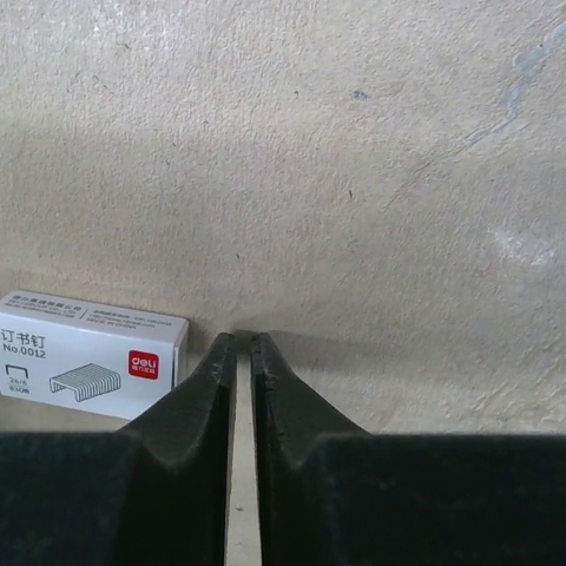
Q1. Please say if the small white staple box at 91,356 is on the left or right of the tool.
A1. Left, no doubt.

